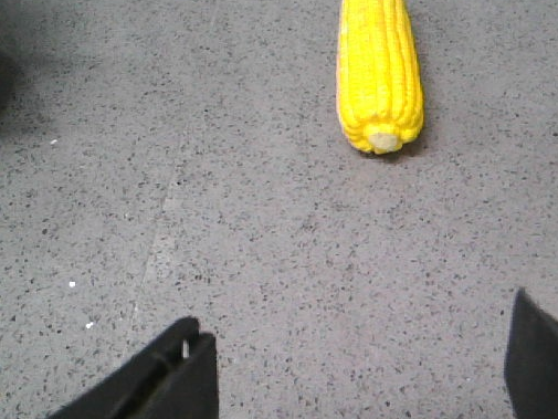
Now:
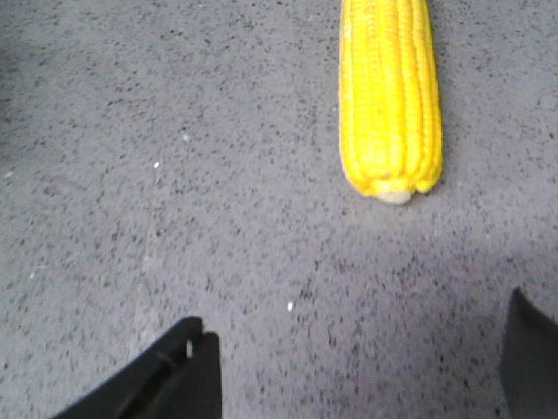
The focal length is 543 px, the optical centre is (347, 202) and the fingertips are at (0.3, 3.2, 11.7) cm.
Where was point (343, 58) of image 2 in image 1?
[340, 47]
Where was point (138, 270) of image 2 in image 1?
[159, 209]
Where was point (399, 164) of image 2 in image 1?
[386, 105]
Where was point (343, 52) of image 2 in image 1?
[340, 42]
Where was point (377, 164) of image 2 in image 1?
[367, 106]
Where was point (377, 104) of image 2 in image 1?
[367, 66]
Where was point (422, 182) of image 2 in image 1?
[406, 130]
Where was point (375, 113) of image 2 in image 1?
[366, 71]
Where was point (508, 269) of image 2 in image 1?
[485, 208]
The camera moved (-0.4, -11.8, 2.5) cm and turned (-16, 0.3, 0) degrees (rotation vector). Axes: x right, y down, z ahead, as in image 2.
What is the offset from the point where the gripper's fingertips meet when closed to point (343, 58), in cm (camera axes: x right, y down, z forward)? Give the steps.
Match in image 1: (340, 47)
Lens distortion: small
Without the rotation = (340, 47) rotated by (16, -0.3, 0) degrees = (336, -136)
Parallax in y = -136 - 58 = -194 px
Pixels from centre = -136 - 202 = -338 px
Depth = (focal length * move down - pixels from centre * move ahead) / parallax = (543 * (-11.8) - (-338) * 2.5) / (-194) = (-6407.4 - (-845)) / (-194) = -5562.4 / (-194) = 28.7 cm
Right of the camera = (x - centre x) * depth / focal length = (343 - 347) * 28.7 / 543 = -0.2 cm
Down from the camera = (y - centre y) * depth / focal length = (58 - 202) * 28.7 / 543 = -7.6 cm
Offset = (right, down, depth) - fingertips = (-0.2, -7.6, 28.7) - (0.3, 3.2, 11.7) = (-0.5, -10.8, 17.0) cm
Would closing now pinch that exact spot? no
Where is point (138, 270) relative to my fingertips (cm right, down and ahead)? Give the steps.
Match in image 1: (159, 209)
Lens distortion: small
Without the rotation = (159, 209) rotated by (16, -0.3, 0) degrees = (149, 54)
Parallax in y = 54 - 270 = -216 px
Pixels from centre = 54 - 202 = -148 px
Depth = (focal length * move down - pixels from centre * move ahead) / parallax = (543 * (-11.8) - (-148) * 2.5) / (-216) = (-6407.4 - (-370)) / (-216) = -6037.4 / (-216) = 28.0 cm
Right of the camera = (x - centre x) * depth / focal length = (138 - 347) * 28.0 / 543 = -10.8 cm
Down from the camera = (y - centre y) * depth / focal length = (270 - 202) * 28.0 / 543 = 3.5 cm
Offset = (right, down, depth) - fingertips = (-10.8, 3.5, 28.0) - (0.3, 3.2, 11.7) = (-11.1, 0.3, 16.3) cm
Would closing now pinch that exact spot? no
